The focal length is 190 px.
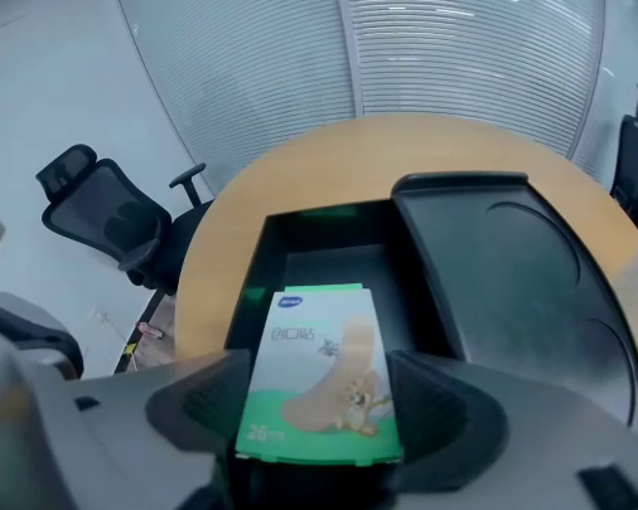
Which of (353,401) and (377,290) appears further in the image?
(377,290)

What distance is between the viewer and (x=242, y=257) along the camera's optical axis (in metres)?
0.22

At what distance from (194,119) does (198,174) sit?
40.7 cm

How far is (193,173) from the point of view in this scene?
0.87 meters

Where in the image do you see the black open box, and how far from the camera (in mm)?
[323, 239], 181 mm

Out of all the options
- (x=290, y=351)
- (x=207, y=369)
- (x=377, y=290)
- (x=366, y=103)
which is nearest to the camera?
(x=207, y=369)

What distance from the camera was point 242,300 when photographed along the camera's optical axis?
0.12m

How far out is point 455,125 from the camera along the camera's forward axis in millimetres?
447

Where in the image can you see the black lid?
(512, 277)

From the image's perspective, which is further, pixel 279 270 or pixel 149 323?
pixel 149 323

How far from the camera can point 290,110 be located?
2.465 ft

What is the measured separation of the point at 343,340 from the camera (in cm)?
9.1

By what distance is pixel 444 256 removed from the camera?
10.1cm

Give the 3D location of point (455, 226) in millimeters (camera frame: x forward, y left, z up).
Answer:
(111, -91, 20)

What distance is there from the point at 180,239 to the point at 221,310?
907 mm

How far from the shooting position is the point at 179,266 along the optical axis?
0.70 meters

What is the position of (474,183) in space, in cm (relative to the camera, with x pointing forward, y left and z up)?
(12.4, -12.5, 5.8)

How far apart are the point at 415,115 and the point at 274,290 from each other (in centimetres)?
75.8

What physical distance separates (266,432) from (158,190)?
1425 millimetres
